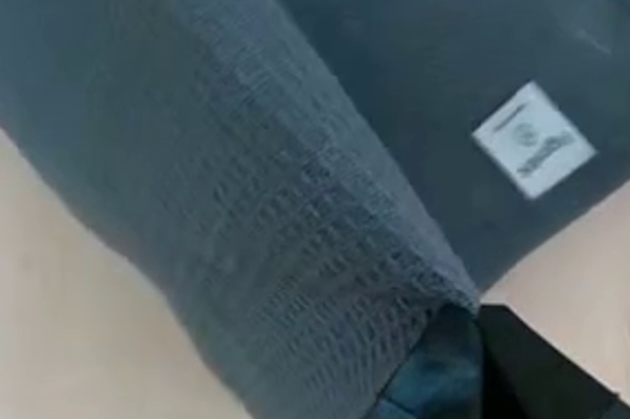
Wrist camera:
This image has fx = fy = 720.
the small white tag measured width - 3.2 cm
